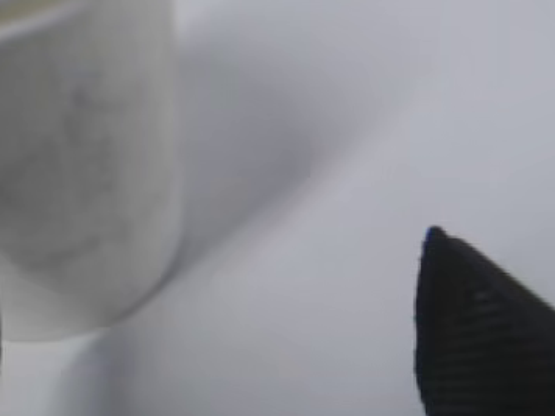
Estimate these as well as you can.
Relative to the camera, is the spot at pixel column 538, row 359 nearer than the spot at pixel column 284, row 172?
yep
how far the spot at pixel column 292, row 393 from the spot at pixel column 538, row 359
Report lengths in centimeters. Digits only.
6.5
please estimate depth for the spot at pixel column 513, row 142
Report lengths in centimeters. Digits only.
18.7
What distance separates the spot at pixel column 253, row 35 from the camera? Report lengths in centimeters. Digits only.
22.0
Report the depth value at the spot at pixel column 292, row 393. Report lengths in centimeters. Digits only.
14.5
